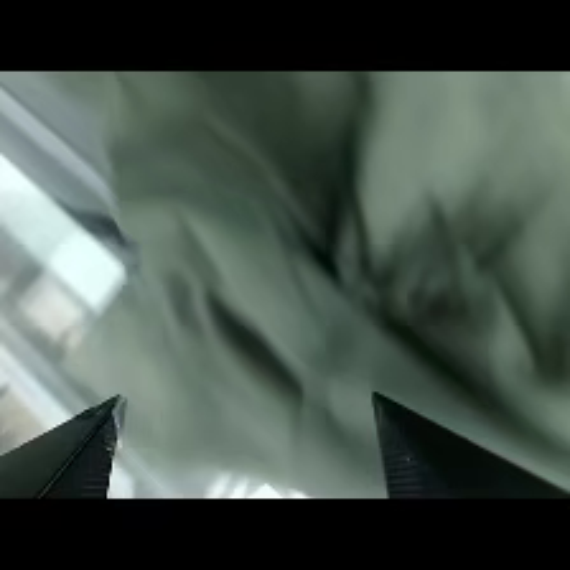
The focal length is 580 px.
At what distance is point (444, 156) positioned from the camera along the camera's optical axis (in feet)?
0.749

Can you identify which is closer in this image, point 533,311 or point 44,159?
point 533,311

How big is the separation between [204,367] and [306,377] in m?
0.061

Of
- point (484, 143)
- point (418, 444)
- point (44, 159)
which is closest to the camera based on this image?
point (418, 444)

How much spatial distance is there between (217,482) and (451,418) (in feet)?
0.482

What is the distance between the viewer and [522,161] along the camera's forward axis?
215 mm

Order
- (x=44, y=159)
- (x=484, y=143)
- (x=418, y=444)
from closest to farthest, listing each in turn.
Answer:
(x=418, y=444), (x=484, y=143), (x=44, y=159)

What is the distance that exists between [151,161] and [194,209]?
34 millimetres

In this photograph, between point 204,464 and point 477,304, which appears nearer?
point 477,304

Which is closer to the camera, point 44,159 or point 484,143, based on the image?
point 484,143

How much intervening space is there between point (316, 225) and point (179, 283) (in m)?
0.088

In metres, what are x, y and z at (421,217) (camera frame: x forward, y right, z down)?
(0.240, 0.072, -0.041)

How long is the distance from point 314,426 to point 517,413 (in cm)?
9.7

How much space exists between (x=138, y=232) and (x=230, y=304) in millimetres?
66

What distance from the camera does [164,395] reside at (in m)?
0.345

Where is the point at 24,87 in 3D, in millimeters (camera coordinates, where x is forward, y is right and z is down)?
(325, -124, -127)

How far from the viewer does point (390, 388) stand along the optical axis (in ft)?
0.893

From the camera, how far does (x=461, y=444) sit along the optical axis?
153 millimetres

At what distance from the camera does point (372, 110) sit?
23.6cm

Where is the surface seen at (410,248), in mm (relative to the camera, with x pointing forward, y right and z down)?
(247, 69, -29)

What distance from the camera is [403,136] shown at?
23.3cm

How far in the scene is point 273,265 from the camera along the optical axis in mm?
282

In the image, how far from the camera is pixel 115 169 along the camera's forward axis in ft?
1.023
